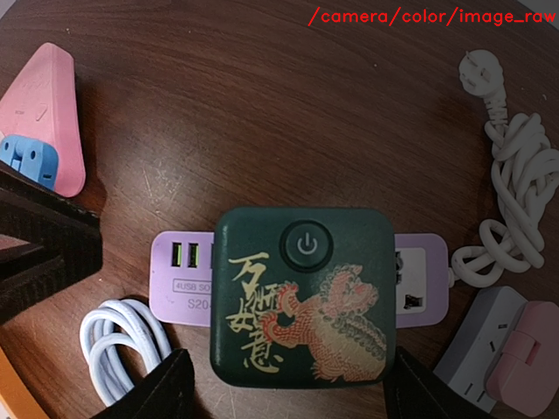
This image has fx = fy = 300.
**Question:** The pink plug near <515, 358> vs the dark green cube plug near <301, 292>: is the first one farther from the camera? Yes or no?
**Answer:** yes

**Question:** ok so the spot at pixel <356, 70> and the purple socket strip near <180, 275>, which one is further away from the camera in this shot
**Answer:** the spot at pixel <356, 70>

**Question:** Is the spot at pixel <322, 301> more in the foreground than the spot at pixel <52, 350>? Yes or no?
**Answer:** yes

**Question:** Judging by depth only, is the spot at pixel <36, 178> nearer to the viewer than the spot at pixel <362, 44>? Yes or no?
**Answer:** yes

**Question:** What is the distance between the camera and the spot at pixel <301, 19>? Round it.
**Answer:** ~22 cm

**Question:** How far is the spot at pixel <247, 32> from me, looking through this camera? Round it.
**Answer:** ~21 cm

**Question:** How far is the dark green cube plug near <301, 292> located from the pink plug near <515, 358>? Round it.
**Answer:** ~14 cm

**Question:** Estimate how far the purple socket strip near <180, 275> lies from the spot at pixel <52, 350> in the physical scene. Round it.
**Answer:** ~15 cm

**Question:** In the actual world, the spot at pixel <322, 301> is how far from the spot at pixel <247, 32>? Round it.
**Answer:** ~22 cm

